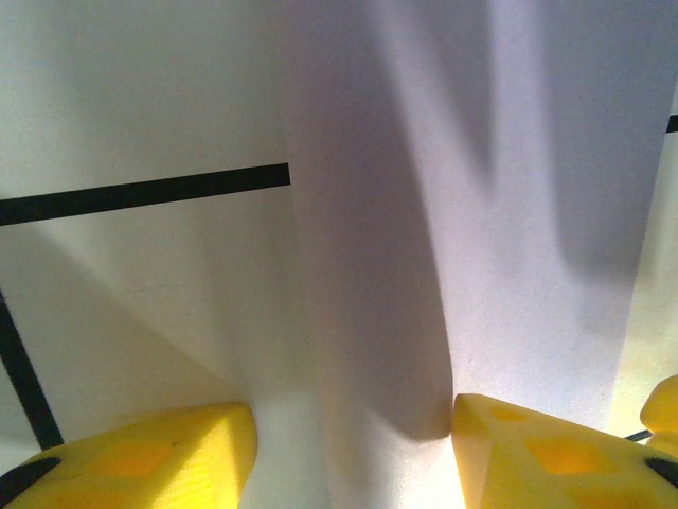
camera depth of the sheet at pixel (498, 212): 86 mm
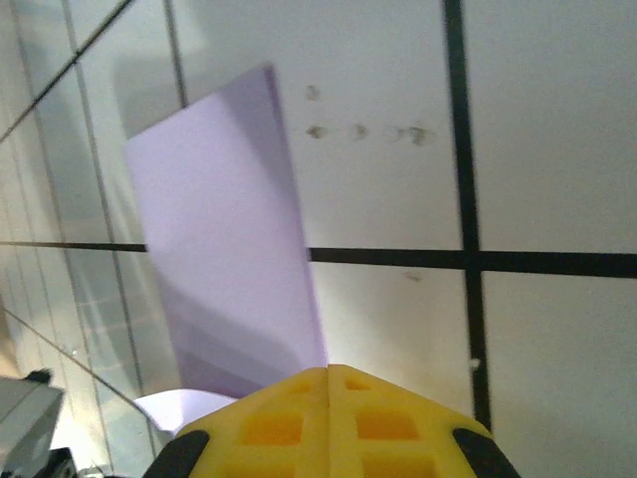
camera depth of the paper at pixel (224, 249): 139 mm
